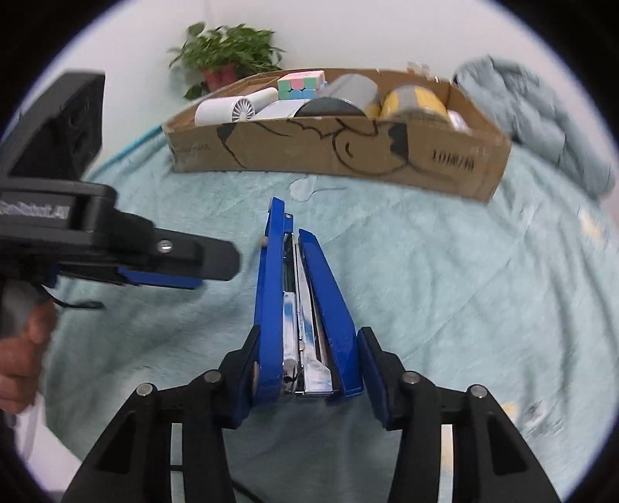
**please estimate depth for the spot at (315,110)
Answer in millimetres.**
195

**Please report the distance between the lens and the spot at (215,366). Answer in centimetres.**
14.0

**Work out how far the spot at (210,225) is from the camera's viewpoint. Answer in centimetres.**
22.5

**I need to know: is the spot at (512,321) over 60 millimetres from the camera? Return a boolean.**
true

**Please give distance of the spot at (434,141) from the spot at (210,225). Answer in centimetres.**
23.6

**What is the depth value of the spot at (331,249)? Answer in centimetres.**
19.0

